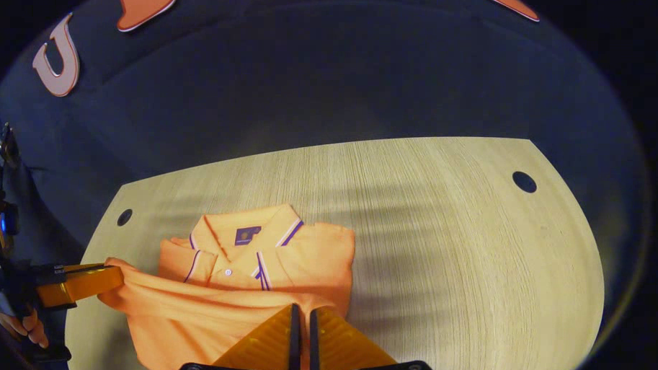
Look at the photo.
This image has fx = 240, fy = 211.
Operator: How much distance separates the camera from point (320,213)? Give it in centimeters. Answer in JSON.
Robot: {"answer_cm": 33.9}
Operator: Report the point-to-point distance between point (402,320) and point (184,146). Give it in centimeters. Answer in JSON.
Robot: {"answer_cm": 49.7}
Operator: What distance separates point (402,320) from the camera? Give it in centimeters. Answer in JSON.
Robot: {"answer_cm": 21.3}
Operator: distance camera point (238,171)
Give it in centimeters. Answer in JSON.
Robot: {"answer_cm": 42.8}
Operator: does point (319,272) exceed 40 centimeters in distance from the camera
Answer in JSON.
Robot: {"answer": false}
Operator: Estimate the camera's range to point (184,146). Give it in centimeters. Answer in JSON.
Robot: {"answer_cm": 39.6}
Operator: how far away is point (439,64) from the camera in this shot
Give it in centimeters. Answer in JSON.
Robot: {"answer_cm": 27.6}
